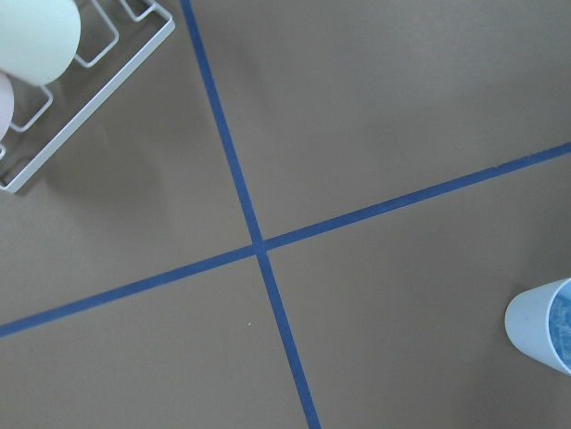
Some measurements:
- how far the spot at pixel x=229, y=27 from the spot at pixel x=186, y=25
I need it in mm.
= 43
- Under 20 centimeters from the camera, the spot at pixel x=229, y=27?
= No.
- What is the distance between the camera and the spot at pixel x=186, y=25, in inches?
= 17.2
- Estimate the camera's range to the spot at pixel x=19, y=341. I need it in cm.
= 38.1
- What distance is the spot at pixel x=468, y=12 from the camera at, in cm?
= 43.7
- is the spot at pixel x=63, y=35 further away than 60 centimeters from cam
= No.
